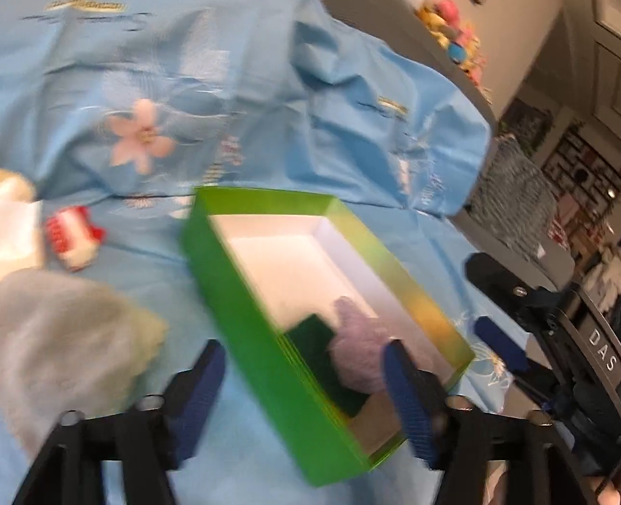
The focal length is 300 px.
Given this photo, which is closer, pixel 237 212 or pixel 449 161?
pixel 237 212

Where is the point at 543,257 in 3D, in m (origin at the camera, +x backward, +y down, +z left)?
(-1.025, 0.007, -1.029)

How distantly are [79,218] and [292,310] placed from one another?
241 millimetres

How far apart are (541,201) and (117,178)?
147.9cm

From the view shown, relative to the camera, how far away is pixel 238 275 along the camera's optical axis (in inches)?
8.15

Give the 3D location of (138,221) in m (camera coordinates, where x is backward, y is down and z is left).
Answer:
(-0.307, -0.039, 0.201)

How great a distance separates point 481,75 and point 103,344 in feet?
5.459

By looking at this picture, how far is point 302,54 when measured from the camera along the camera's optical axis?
16.09 inches

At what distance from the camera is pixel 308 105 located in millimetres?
455

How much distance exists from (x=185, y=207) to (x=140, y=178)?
0.074 metres

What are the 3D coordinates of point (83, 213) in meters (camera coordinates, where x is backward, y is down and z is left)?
(-0.238, -0.043, 0.230)

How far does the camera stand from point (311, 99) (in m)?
0.457

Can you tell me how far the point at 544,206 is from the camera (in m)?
1.029

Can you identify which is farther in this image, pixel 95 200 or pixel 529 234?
pixel 529 234

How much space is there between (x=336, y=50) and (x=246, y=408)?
51.9 cm

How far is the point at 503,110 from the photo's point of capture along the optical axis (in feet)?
5.069

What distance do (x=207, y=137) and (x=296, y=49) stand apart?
0.223 meters

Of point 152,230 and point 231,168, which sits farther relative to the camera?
point 231,168

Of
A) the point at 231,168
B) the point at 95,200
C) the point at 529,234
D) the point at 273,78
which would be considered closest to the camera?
the point at 95,200

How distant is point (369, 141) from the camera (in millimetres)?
514

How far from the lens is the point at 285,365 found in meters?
0.174

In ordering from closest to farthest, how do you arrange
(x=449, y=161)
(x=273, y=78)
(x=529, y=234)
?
(x=273, y=78) < (x=449, y=161) < (x=529, y=234)

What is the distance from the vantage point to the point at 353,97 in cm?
46.5
